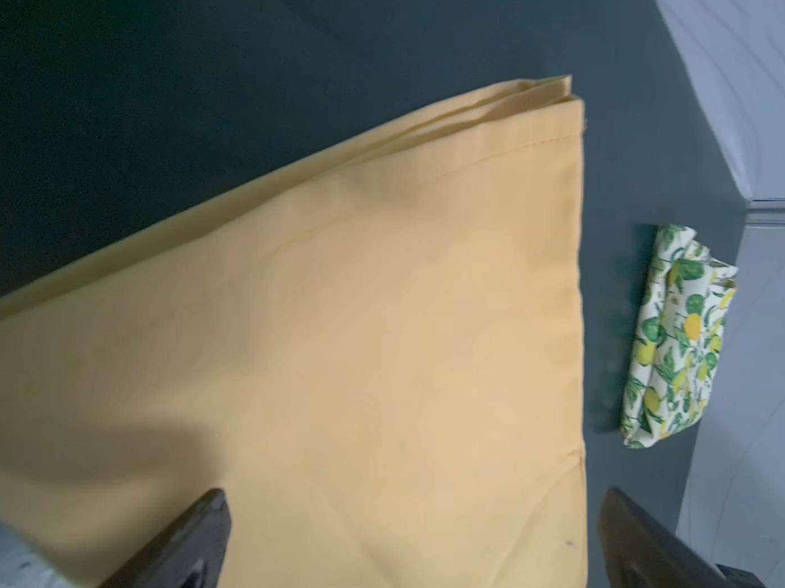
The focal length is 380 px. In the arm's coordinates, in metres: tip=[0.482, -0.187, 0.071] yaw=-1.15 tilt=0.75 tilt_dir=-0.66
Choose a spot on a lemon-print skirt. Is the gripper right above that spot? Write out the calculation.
Lemon-print skirt: pixel (688, 292)
Where the gripper would land: (323, 444)
Error right in the picture: about 0.316 m
Error up in the picture: about 0.025 m
Picture right, in the arm's axes = (cos(yaw), sin(yaw)) = (cos(-1.15), sin(-1.15)) = (0.408, -0.913)
Picture up, in the arm's axes = (-sin(yaw), cos(yaw)) = (0.913, 0.408)
Move = error right * picture right + error up * picture up = 0.316 * (0.408, -0.913) + 0.025 * (0.913, 0.408) = (0.152, -0.278) m
Target = tip + move = (0.482, -0.187) + (0.152, -0.278) = (0.634, -0.465) m
Distance to move = sqrt(0.152^2 + (-0.278)^2) = 0.317 m
Lined up (within 0.02 m)? 0.317 >= 0.02, so no
